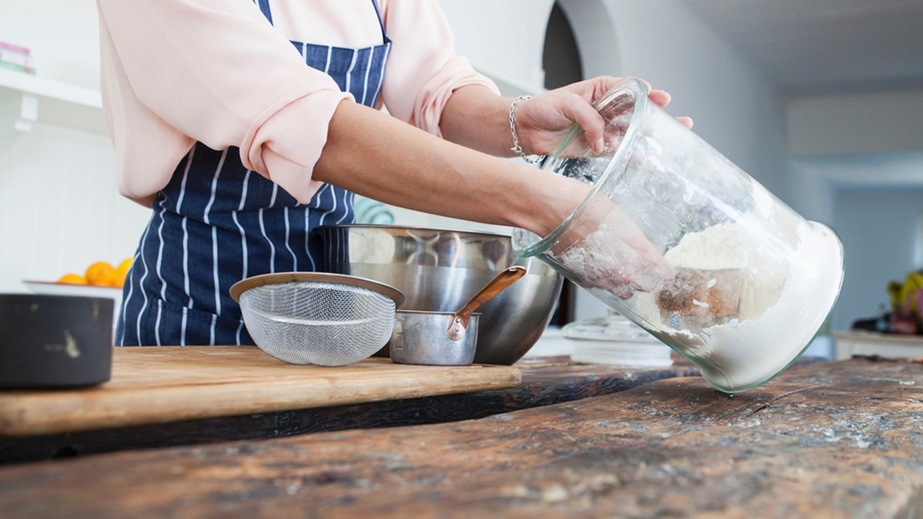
Query: Quick one: depth of the stainless steel bowl at x=451, y=279?
1. 0.6 meters 2. 1.3 meters
Result: 2
Query: From where this photo was taken, how far away is the large glass jar at x=690, y=246?
1. 2.3 meters 2. 1.1 meters 3. 4.6 meters
Result: 2
Query: how far the large glass jar at x=690, y=246 from the stainless steel bowl at x=451, y=279
Result: 0.3 meters
Query: closer to camera: the silver chain bracelet or the fine mesh strainer?
1. the silver chain bracelet 2. the fine mesh strainer
Result: 2
Query: What is the Euclidean distance between the small saucepan at x=445, y=329 and the silver chain bracelet at x=513, y=132?
1. 0.3 meters 2. 0.7 meters
Result: 1
Query: So is the small saucepan further from the camera than 0.6 meters, would you say?
1. Yes 2. No
Result: 1
Query: Out of the spot at x=404, y=42 and the spot at x=183, y=78, which one is the farther away?
1. the spot at x=404, y=42 2. the spot at x=183, y=78
Result: 1
